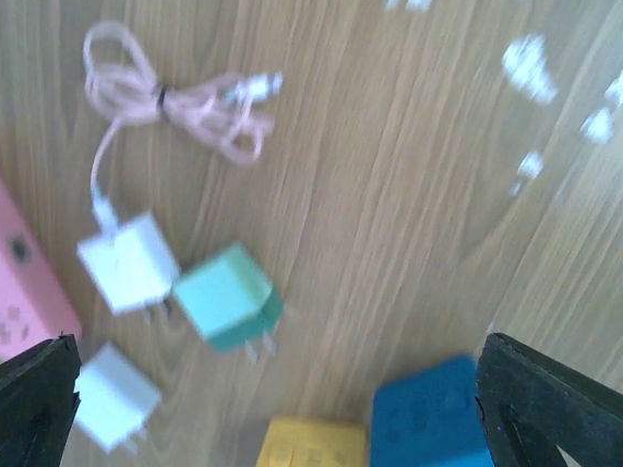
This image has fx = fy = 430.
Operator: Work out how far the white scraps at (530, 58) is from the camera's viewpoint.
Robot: About 17 cm.
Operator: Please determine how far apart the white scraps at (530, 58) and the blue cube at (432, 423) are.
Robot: About 16 cm.
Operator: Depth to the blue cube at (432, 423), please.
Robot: About 19 cm.
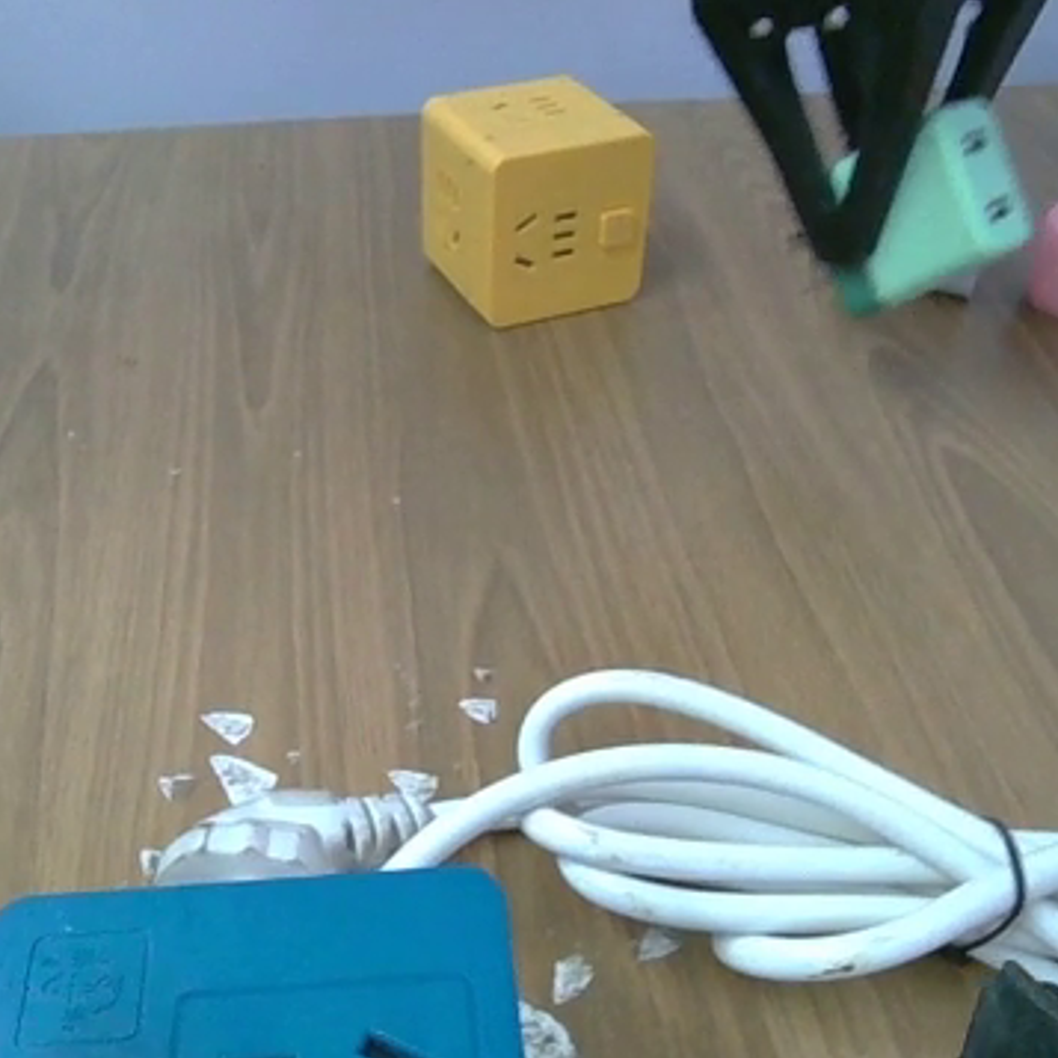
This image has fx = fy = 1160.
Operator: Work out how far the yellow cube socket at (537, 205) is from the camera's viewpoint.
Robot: About 37 cm.
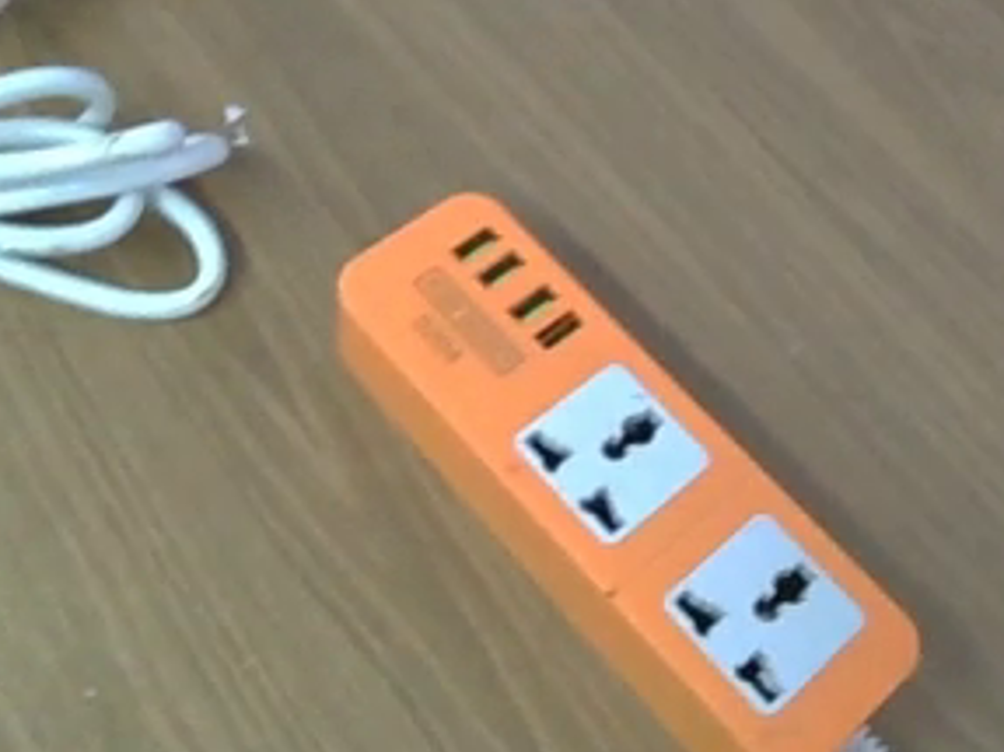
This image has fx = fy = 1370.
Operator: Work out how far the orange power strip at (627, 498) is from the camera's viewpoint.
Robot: About 31 cm.
